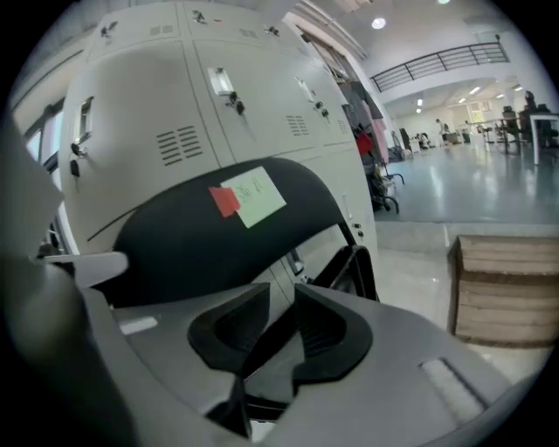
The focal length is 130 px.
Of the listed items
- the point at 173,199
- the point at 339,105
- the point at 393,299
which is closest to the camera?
the point at 173,199

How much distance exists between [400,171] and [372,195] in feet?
7.024

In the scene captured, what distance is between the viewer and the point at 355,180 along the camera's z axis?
0.495m

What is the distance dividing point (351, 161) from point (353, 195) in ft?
0.461

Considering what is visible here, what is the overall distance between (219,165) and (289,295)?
1.051ft

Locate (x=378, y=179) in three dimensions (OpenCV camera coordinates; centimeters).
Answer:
(87.3, -36.8, 102.3)

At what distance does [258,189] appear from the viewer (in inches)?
8.04

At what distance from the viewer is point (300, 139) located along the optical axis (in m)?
0.313

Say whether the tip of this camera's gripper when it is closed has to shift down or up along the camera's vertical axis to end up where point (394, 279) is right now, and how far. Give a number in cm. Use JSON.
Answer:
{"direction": "down", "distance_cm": 38.5}

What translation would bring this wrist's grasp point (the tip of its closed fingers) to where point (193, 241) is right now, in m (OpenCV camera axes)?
(-0.113, -0.024, 0.047)

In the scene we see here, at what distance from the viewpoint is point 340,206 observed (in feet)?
1.365

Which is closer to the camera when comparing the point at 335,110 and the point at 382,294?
the point at 335,110

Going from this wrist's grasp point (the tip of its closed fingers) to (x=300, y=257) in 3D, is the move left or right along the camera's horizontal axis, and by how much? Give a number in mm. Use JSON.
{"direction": "right", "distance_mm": 48}

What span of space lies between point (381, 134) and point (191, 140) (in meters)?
1.912

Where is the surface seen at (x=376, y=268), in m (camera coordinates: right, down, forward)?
(0.590, 0.310, 0.699)

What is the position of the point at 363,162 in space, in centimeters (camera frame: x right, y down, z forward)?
(67.9, -48.0, 95.9)

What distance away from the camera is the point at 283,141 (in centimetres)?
28.2

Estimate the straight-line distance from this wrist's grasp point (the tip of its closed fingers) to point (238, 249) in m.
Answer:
0.097

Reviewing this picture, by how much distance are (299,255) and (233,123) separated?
12.65 inches

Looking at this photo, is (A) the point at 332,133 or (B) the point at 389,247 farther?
(B) the point at 389,247

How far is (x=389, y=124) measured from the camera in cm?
332.8

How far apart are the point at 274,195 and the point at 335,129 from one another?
0.419 m

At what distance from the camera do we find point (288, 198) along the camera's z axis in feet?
0.753

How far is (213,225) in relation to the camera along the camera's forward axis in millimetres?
167

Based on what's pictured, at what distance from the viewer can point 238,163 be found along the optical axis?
208mm

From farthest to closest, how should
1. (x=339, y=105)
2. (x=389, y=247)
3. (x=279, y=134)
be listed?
(x=389, y=247), (x=339, y=105), (x=279, y=134)

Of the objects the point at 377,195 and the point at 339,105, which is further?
the point at 377,195
